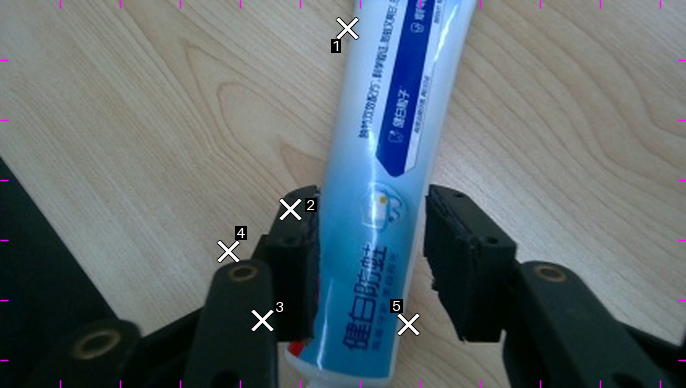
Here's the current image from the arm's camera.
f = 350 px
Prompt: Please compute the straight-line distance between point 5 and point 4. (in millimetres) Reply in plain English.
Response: About 82 millimeters.

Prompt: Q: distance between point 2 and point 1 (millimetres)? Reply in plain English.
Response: That's roughly 114 millimeters.

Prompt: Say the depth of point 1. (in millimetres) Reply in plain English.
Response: 166 millimeters or so.

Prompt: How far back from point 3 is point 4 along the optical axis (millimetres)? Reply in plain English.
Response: Depth difference is 96 millimeters.

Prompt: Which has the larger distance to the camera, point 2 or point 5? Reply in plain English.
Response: Point 5 sits farther back.

